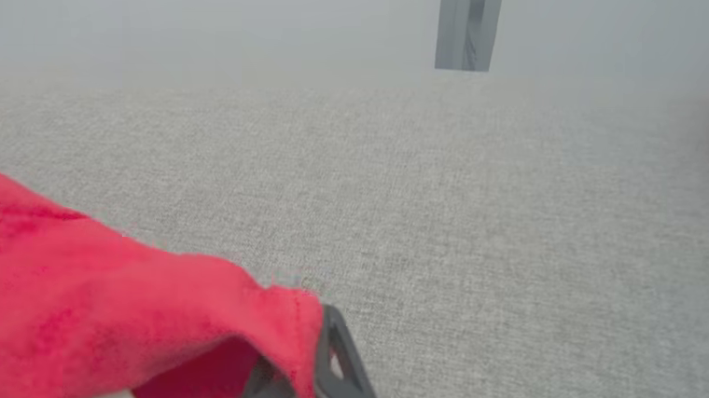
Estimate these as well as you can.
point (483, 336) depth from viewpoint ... 141 millimeters
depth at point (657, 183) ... 205 millimeters
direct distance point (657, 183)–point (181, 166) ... 210 millimeters
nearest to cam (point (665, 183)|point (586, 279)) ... point (586, 279)
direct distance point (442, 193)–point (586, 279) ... 64 millimeters
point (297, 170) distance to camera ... 218 millimeters
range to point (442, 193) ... 200 millimeters
